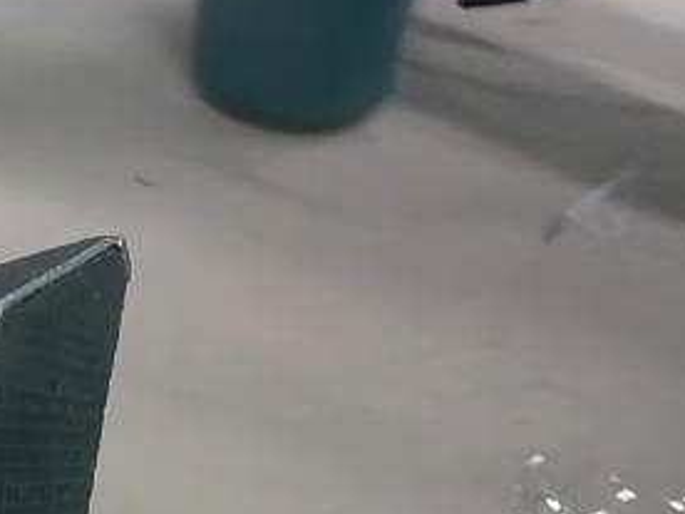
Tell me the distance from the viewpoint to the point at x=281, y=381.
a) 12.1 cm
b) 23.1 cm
b) 23.1 cm
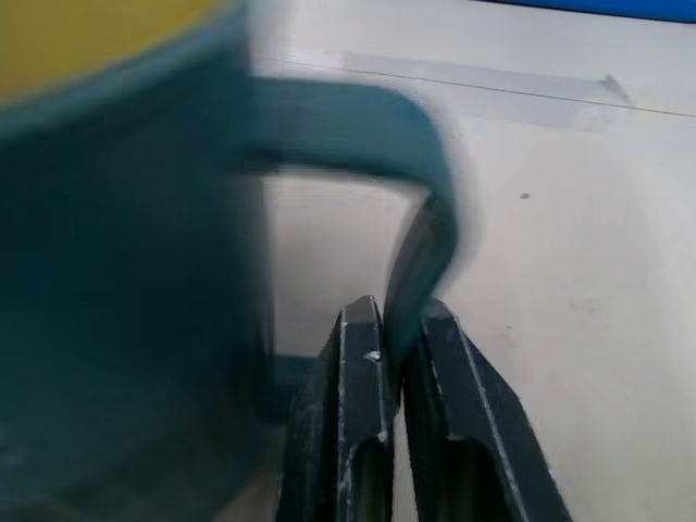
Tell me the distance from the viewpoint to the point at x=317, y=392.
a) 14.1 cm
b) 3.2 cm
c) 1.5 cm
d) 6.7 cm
d) 6.7 cm
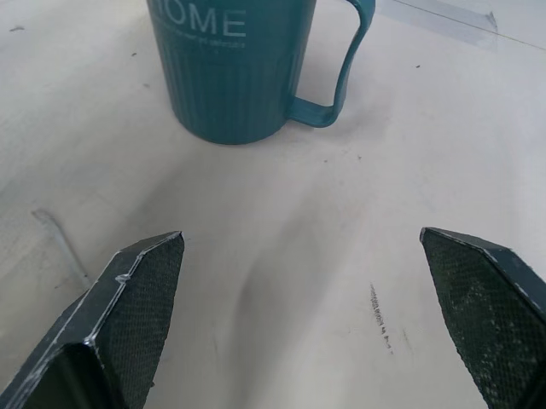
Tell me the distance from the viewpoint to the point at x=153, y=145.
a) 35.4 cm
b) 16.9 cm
b) 16.9 cm
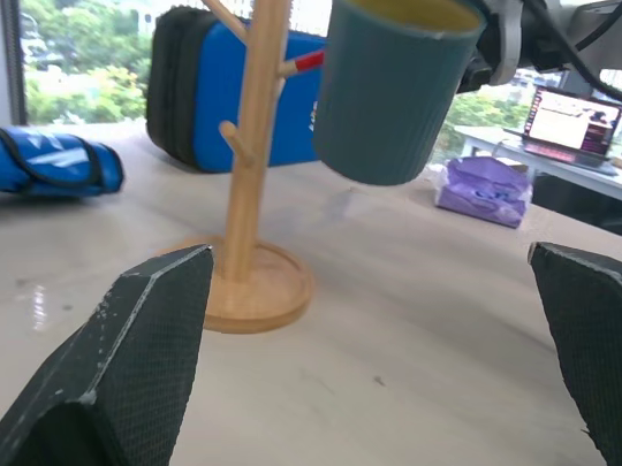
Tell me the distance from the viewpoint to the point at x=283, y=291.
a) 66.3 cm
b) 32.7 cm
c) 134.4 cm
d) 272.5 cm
b) 32.7 cm
